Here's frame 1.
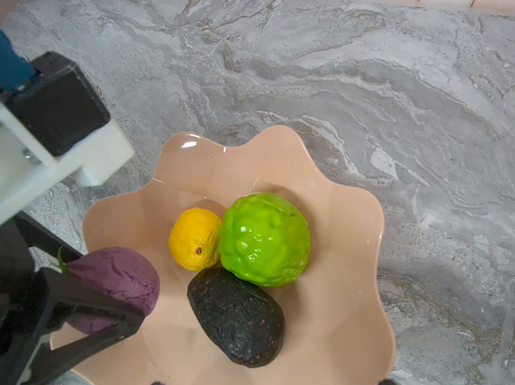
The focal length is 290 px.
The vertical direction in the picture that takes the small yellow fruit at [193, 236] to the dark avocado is down.
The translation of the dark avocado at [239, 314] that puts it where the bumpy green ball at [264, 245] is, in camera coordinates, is 1 inch right, 2 inches up and 0 inches back.
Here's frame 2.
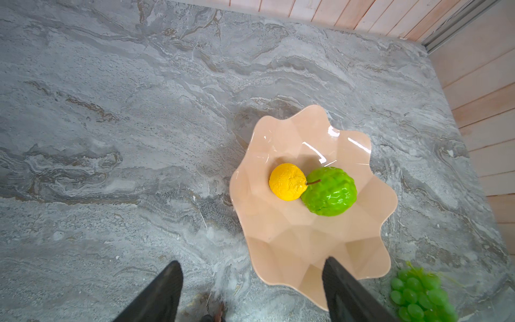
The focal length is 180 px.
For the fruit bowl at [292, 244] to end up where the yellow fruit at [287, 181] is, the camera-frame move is 0 inches left, 4 inches up and 1 inch back.
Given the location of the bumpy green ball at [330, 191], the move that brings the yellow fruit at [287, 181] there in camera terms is 2 inches right, 0 inches down and 0 inches back.
